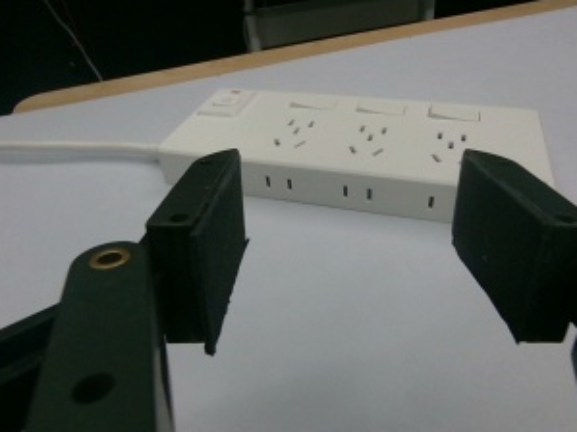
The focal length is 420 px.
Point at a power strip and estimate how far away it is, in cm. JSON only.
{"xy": [356, 153], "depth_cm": 22.6}
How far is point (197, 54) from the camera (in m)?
1.836
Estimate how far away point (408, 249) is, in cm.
20.1
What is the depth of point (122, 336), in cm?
5.6
